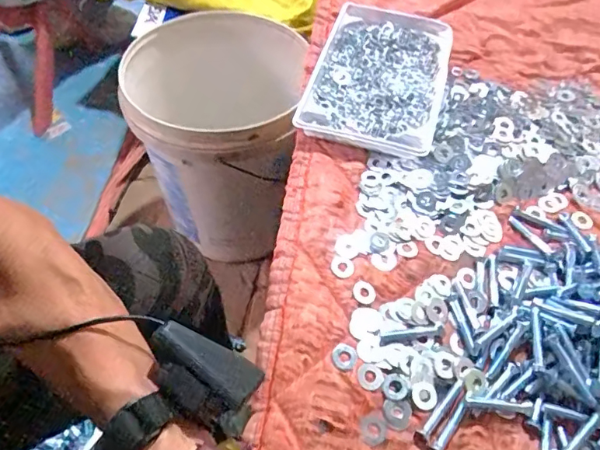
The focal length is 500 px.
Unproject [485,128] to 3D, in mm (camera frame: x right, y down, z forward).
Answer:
(204, -106, 536)

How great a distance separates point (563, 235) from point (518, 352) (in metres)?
0.137

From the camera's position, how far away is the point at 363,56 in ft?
1.999

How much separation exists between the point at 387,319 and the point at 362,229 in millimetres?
97

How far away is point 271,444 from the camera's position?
1.241ft

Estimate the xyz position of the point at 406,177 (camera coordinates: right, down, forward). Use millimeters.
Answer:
(112, -50, 518)

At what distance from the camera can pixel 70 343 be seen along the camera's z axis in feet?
1.045

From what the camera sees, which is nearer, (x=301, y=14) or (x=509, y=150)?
(x=509, y=150)

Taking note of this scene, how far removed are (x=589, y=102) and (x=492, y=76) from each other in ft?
0.386

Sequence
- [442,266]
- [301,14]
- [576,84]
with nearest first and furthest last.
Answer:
[442,266] < [576,84] < [301,14]

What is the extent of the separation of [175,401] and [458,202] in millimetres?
336

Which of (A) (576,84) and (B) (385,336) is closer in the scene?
(B) (385,336)

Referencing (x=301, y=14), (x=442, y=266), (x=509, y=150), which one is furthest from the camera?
(x=301, y=14)

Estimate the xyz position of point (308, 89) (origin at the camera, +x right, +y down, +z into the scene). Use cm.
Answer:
(1.1, -15.4, 56.3)

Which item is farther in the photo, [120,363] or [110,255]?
[110,255]

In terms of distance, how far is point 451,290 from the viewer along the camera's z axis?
0.454 m

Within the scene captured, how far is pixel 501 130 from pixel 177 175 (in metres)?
0.488

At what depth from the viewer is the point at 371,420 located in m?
0.394

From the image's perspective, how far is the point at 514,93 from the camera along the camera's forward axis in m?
0.585

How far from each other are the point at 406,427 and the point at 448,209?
0.219 metres

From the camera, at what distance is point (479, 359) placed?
1.364 feet

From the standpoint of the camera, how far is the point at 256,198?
2.627 feet

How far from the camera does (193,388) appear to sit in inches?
12.00
